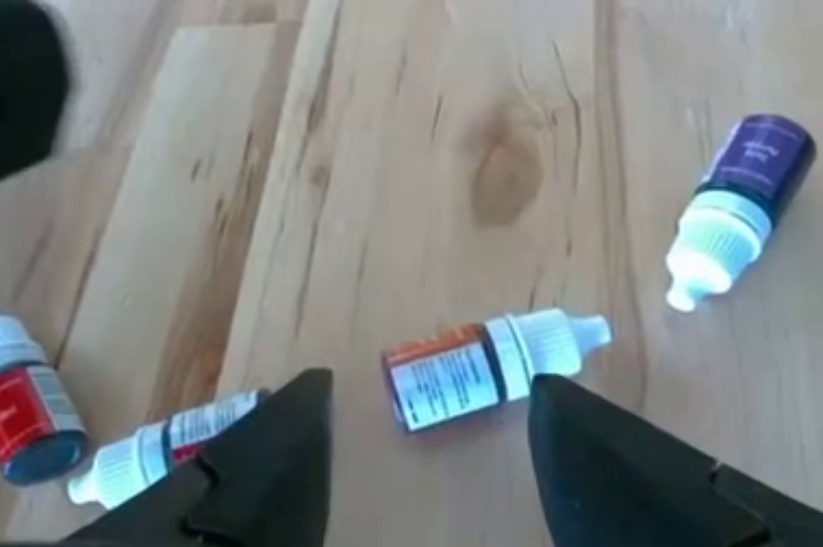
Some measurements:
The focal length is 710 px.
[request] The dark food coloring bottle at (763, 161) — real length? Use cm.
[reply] 5 cm
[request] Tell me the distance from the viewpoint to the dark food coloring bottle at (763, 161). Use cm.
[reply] 15 cm
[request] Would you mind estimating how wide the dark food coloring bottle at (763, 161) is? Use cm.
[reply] 2 cm
